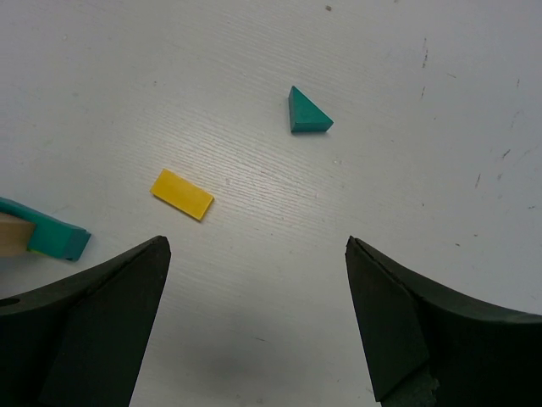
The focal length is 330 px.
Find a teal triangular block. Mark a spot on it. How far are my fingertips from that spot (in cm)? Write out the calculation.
Where the fingertips would meet: at (257, 245), depth ≈ 14.9 cm
Teal triangular block: at (306, 113), depth ≈ 29.2 cm
Forward = object depth - fingertip depth = 29.2 - 14.9 = 14.3 cm
Right of the fingertips ≈ 3.8 cm
Down from the fingertips ≈ -10.0 cm
Distance = sqrt(forward^2 + right^2 + down^2) = sqrt(14.3^2 + 3.8^2 + (-10.0)^2) = 17.9 cm
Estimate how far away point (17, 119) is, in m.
0.288
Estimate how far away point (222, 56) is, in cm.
31.4
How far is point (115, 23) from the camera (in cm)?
30.6
